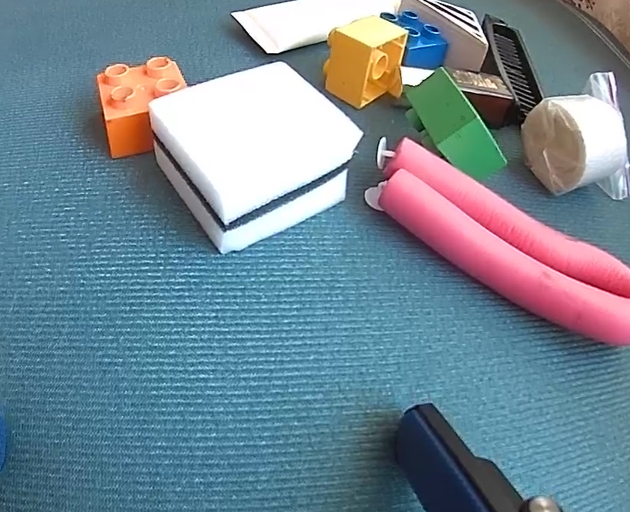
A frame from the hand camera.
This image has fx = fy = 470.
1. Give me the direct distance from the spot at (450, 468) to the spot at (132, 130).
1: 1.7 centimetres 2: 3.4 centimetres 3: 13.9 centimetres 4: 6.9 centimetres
3
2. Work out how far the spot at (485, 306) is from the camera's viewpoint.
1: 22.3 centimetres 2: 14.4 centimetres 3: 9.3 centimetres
2
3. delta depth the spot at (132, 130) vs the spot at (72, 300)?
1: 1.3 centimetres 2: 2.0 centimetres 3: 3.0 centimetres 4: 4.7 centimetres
3
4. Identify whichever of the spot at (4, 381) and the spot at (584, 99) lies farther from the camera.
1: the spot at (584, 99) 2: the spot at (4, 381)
1
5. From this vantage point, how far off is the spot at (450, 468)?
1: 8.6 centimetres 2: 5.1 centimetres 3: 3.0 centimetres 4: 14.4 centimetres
1
